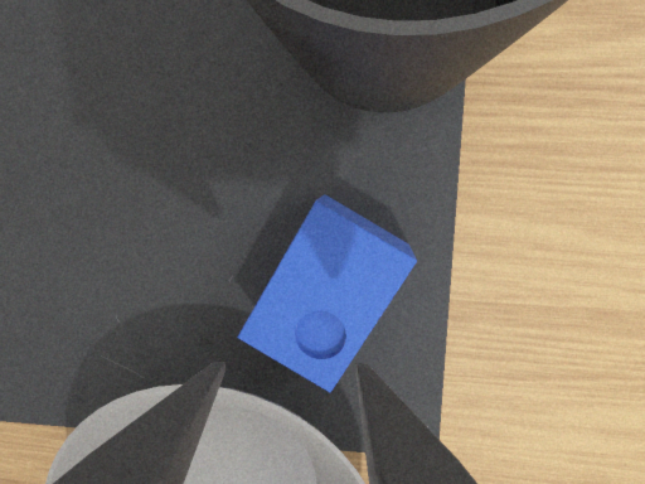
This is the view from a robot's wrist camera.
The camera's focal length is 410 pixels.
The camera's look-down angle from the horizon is 78 degrees.
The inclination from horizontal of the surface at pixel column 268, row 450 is 0 degrees.
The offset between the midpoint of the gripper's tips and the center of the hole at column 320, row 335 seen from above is 0.4 inches.
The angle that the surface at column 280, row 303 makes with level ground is 0 degrees.
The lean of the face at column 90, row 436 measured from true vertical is 34 degrees.
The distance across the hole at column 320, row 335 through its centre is 0.9 inches.
